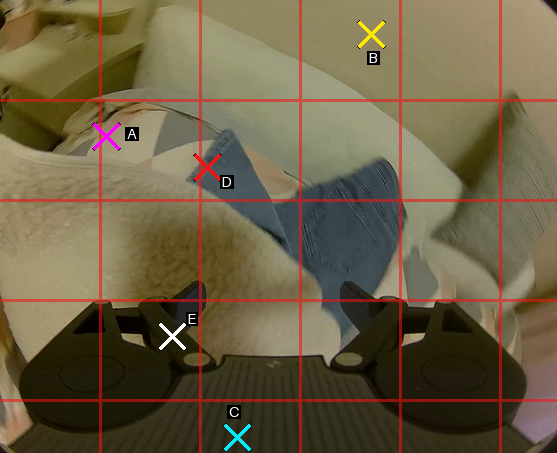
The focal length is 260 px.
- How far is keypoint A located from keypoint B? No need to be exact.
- roughly 564 millimetres
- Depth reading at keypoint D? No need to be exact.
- 345 millimetres from the camera.
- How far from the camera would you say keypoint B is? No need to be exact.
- 429 millimetres, roughly.
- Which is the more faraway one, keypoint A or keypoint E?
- Keypoint A is further.
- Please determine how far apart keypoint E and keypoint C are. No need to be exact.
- Around 41 millimetres, point to point.
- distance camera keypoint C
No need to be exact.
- Somewhere near 34 millimetres.
